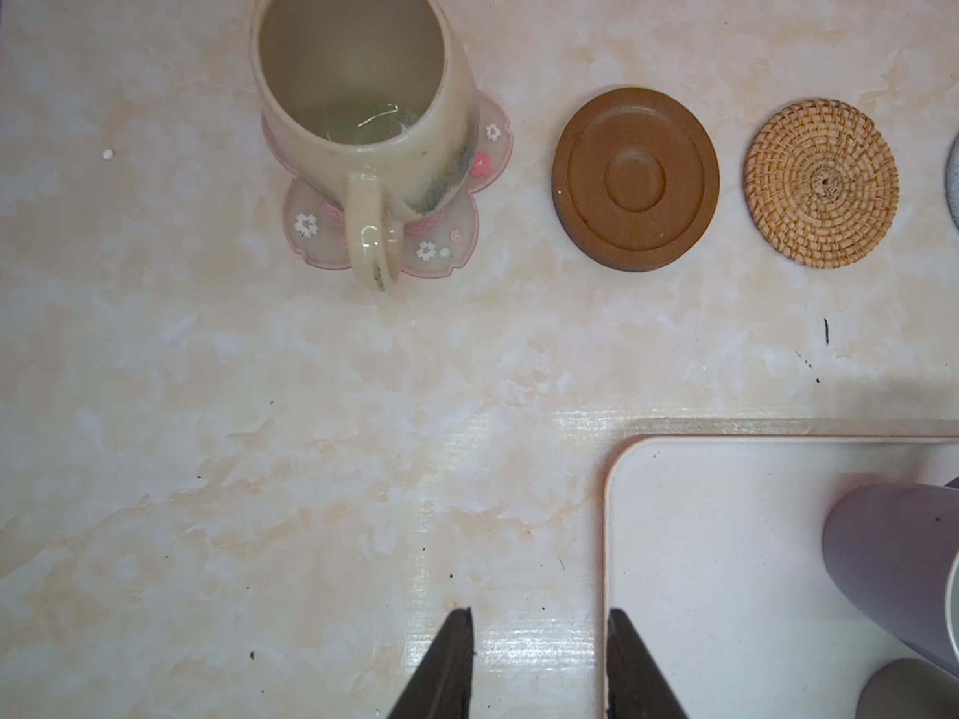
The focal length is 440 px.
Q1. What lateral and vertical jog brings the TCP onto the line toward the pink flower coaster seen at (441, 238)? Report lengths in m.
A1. left by 0.058 m and up by 0.039 m

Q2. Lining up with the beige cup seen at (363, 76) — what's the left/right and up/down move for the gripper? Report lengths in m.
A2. left by 0.094 m and up by 0.121 m

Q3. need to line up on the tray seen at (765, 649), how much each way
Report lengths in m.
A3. right by 0.148 m and down by 0.181 m

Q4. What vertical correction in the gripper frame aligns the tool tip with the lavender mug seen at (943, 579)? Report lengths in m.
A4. down by 0.078 m

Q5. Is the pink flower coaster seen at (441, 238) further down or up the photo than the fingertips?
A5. up

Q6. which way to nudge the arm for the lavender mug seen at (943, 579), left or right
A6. right

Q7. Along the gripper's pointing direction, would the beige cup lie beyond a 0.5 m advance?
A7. no

